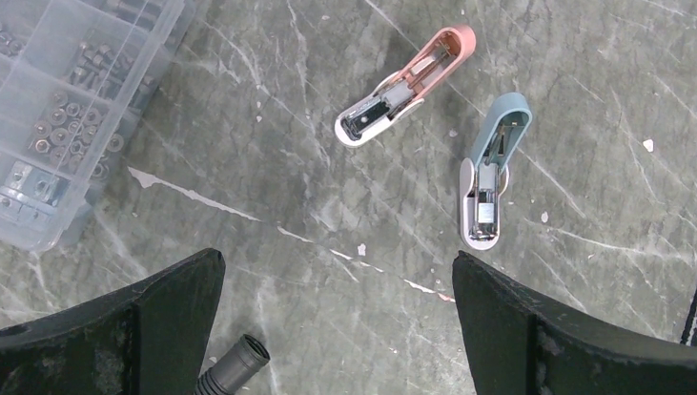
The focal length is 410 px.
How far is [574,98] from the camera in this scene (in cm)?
32.4

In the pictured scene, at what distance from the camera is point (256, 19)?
314 millimetres

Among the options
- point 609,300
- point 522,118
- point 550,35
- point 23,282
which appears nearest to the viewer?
point 522,118

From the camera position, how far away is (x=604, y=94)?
0.33 m

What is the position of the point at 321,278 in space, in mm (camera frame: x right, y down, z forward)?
(-19, 58, 295)

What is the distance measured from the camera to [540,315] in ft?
0.28

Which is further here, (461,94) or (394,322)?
(461,94)

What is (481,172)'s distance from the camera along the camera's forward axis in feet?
0.95

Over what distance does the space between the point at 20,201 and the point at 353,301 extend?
220mm

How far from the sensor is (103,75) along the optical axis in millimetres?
262

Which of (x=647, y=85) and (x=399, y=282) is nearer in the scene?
(x=399, y=282)

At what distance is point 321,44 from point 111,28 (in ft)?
0.46

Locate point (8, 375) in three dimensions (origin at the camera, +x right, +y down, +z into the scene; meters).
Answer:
(-0.047, 0.025, 0.057)

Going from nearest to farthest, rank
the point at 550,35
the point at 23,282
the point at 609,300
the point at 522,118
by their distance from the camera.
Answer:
the point at 522,118 → the point at 23,282 → the point at 609,300 → the point at 550,35

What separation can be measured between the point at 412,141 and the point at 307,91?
0.286 feet

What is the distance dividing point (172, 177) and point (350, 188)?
0.421 feet

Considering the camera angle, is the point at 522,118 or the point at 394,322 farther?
the point at 394,322

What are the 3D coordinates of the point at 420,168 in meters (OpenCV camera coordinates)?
(0.054, -0.022, 0.309)

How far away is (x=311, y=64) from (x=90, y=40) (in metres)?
0.14

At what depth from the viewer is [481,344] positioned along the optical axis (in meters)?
0.11

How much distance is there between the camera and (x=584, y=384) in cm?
6.3

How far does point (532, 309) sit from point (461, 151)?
0.775 feet

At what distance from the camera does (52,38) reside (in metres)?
0.26
